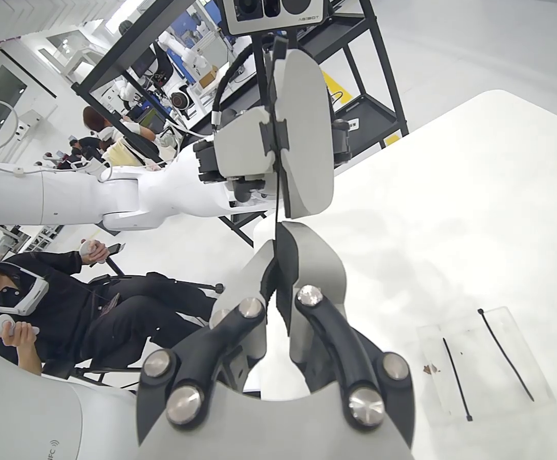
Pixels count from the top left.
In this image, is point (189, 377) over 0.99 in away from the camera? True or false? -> true
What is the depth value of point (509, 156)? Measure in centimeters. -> approx. 34.8 cm
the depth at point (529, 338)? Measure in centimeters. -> approx. 23.6 cm
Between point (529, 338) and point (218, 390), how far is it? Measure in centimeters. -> approx. 33.7 cm
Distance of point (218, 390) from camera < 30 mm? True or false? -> false
